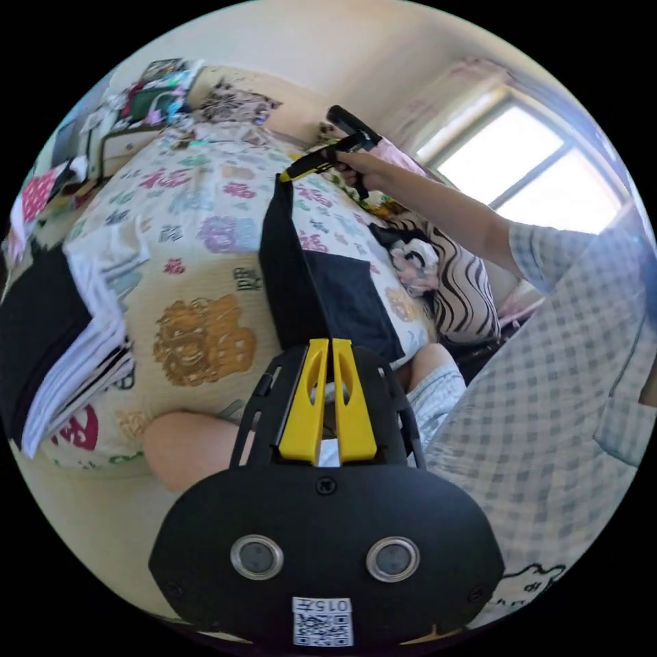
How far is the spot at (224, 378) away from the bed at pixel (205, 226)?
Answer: 421mm
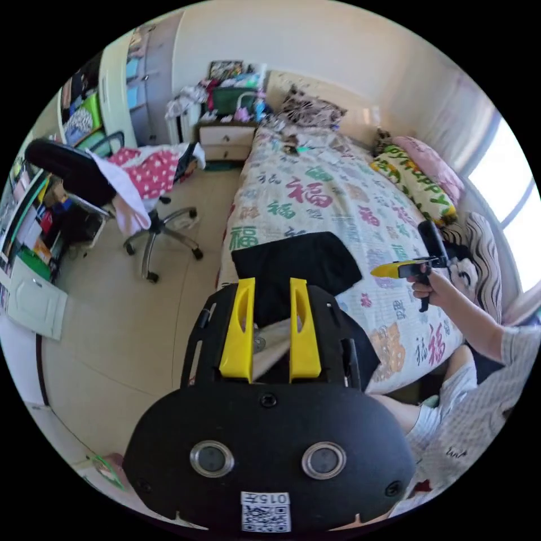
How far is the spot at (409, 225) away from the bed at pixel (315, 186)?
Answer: 683mm
